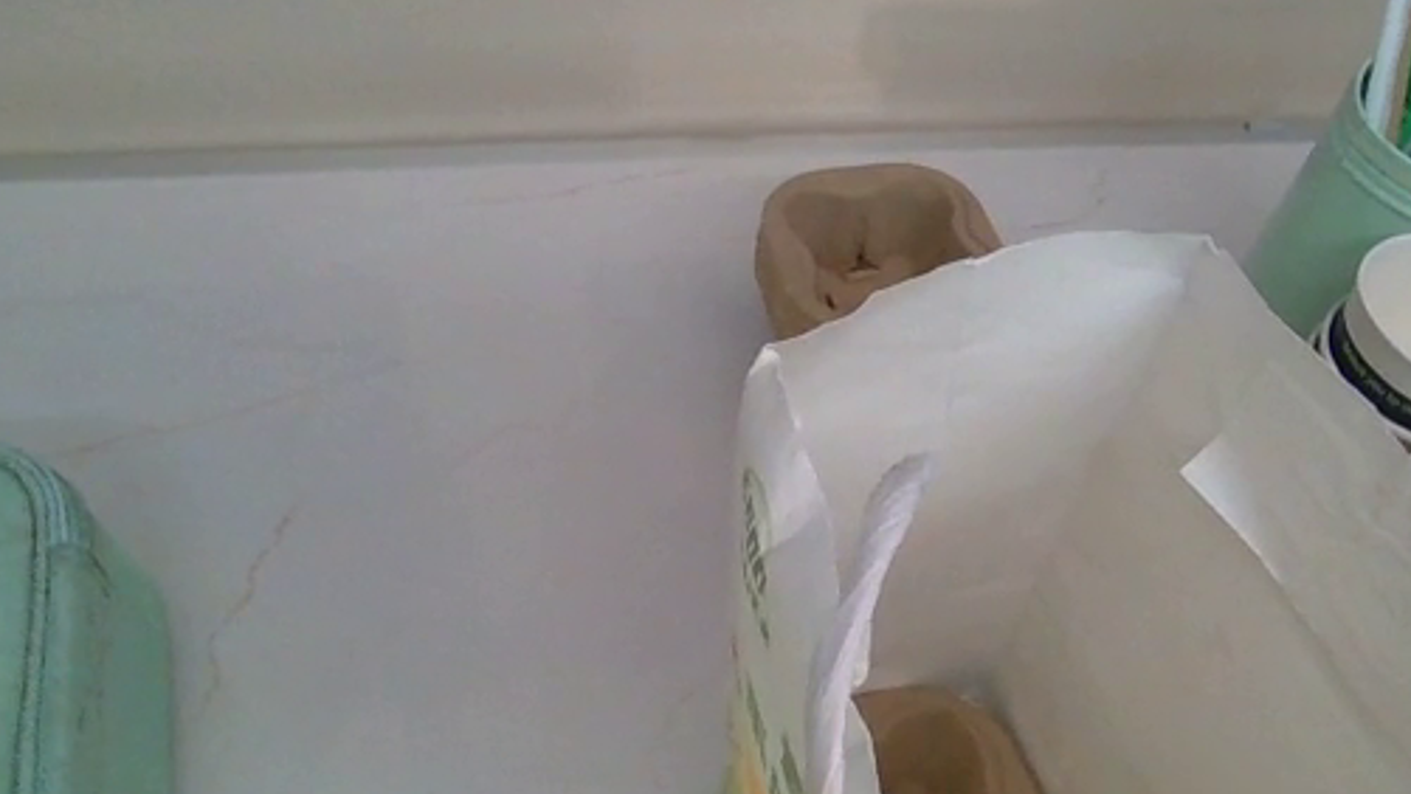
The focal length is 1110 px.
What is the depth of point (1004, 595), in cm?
35.6
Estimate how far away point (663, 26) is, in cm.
60.8
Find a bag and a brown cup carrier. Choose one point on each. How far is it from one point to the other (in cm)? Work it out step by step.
Bag: at (38, 626), depth ≈ 35.1 cm
Brown cup carrier: at (846, 232), depth ≈ 53.0 cm
Offset across the image ≈ 31.6 cm
Depth offset = 53.0 − 35.1 = 17.9 cm
Total distance = √(offset across the image² + depth offset²) = √(31.6² + 17.9²) = 36.3 cm
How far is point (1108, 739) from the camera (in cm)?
34.3
